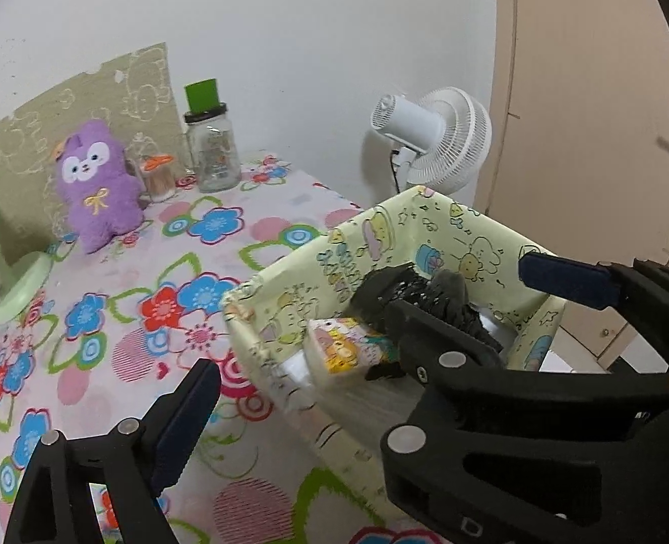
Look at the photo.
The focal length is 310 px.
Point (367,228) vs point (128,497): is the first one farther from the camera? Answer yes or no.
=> Yes
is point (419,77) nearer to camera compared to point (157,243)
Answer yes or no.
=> No
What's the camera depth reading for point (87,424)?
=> 19.3 centimetres
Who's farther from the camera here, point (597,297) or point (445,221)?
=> Point (445,221)
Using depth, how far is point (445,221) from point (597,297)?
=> 16.2 centimetres
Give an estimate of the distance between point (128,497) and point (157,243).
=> 41.2 centimetres
